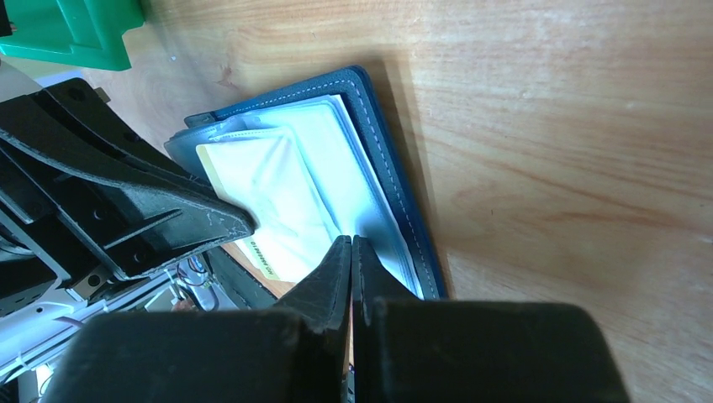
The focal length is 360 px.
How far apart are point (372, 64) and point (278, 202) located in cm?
8.0

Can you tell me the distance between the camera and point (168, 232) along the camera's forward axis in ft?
0.62

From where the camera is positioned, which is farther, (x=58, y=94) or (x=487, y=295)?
(x=58, y=94)

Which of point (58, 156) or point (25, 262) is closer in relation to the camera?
point (58, 156)

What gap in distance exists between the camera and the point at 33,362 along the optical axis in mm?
701

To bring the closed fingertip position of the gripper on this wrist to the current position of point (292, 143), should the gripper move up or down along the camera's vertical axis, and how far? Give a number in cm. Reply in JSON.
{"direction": "up", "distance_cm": 3.9}

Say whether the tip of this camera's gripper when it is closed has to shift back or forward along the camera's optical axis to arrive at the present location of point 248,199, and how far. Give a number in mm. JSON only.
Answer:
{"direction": "forward", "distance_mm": 22}

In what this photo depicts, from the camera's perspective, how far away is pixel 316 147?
0.432ft

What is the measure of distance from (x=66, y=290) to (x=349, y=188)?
158 millimetres

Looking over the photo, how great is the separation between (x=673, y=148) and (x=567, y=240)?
0.102ft

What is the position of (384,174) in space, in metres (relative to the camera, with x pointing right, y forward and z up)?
(0.010, 0.116, 0.008)

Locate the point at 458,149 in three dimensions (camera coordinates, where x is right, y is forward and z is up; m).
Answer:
(0.029, 0.098, 0.014)

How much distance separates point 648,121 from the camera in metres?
0.06

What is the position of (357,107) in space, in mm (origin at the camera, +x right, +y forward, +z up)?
(1, 110, 28)

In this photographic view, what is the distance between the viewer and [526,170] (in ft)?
0.28

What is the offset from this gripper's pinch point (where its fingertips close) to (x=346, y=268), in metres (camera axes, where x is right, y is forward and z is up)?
(0.004, -0.045, -0.002)

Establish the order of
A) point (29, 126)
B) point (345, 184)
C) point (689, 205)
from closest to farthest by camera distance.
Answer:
point (689, 205), point (345, 184), point (29, 126)

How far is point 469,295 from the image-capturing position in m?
0.12

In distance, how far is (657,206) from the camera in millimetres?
69

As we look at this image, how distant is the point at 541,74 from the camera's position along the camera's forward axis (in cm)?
7.4

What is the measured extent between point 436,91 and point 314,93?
46 mm

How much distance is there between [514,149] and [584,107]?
1.8cm

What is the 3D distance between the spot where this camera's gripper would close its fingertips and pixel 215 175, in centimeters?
7.3

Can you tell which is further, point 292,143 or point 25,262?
point 25,262

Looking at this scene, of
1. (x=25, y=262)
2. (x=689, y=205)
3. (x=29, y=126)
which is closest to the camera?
(x=689, y=205)

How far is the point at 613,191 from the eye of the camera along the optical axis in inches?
2.91

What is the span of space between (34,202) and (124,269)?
0.166ft
